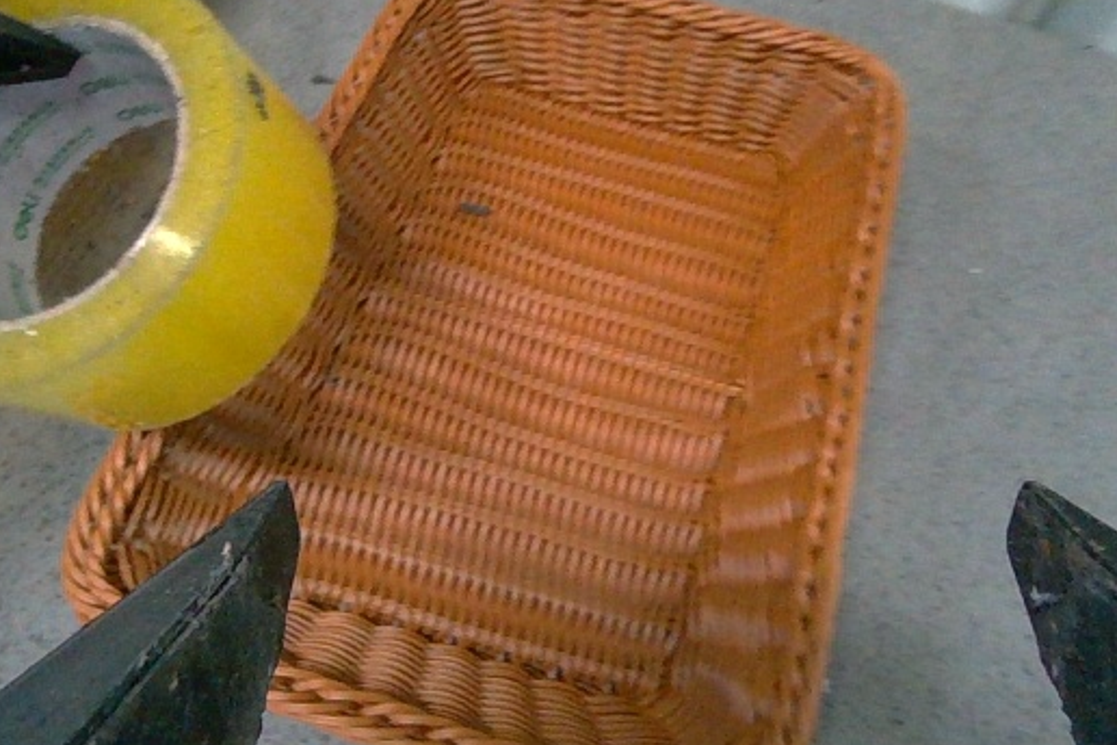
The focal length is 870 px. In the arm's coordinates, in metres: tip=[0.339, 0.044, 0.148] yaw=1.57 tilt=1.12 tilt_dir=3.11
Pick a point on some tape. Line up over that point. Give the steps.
Tape: pixel (61, 245)
Where the gripper would land: (551, 741)
Gap right in the image ≈ -0.155 m
Gap up in the image ≈ 0.124 m
Image right, in the arm's axes = (cos(yaw), sin(yaw)) = (cos(1.57), sin(1.57)) = (0.001, 1.000)
Image up, in the arm's axes = (-sin(yaw), cos(yaw)) = (-1.000, 0.001)
Move = gap right × image right + gap up × image up = -0.155 × (0.001, 1.000) + 0.124 × (-1.000, 0.001) = (-0.124, -0.155) m
Target = tip + move = (0.339, 0.044) + (-0.124, -0.155) = (0.215, -0.111) m
Distance to move = √((-0.124)² + (-0.155)²) = 0.198 m
Lined up to begin with (within 0.02 m)? 0.198 ≥ 0.02, so no
